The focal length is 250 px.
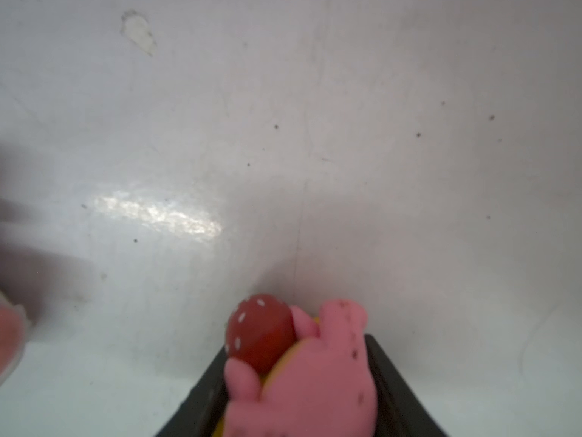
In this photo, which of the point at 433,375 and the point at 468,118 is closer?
the point at 468,118

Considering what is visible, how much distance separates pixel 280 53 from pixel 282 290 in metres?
0.072

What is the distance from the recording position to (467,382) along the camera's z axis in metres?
0.109

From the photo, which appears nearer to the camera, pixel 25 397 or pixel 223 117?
pixel 223 117

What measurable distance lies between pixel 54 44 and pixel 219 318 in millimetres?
91

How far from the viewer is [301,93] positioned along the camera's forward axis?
0.072 metres

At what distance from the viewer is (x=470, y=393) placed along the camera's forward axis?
0.365ft

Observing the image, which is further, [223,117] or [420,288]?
[420,288]

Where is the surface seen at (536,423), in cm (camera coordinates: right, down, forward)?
(11.3, 8.8, 11.8)

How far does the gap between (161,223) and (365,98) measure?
7.4cm

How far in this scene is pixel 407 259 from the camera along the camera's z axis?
0.297 ft

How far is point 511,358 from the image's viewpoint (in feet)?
0.347

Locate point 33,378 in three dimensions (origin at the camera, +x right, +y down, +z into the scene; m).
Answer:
(-0.096, 0.056, 0.102)

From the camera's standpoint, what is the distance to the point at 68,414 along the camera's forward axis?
0.108m

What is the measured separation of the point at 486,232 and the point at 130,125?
0.120 metres

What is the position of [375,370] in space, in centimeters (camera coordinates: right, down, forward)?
(2.5, 4.2, 7.7)

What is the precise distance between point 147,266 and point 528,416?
17.3cm

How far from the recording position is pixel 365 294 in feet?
0.311

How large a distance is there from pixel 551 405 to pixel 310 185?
0.478 feet

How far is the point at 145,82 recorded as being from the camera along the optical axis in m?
0.071

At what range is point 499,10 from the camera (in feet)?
0.217
